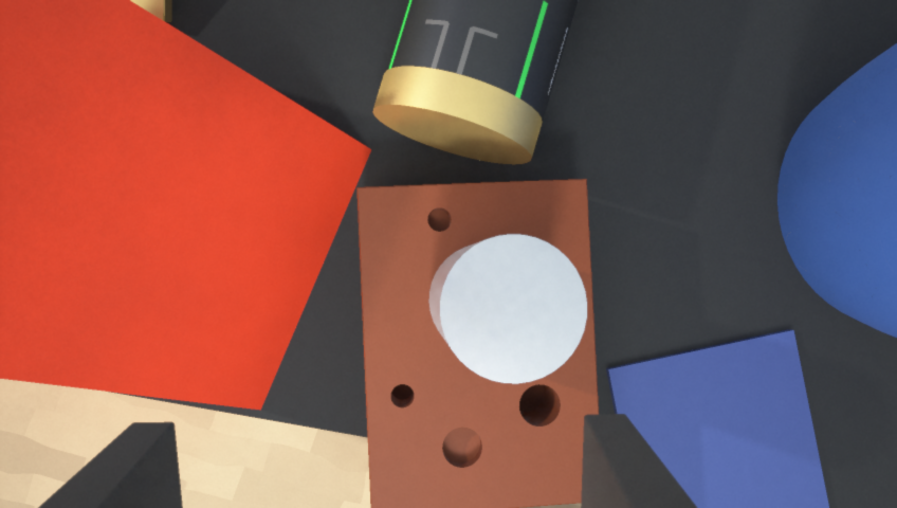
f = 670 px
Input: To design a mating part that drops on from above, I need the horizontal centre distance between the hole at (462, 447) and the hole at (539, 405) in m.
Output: 0.03 m
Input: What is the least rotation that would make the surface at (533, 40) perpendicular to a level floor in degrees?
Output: 57 degrees
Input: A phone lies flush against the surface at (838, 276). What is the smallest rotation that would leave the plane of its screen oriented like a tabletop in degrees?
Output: 81 degrees
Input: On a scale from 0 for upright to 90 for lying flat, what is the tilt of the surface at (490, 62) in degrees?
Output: 82 degrees
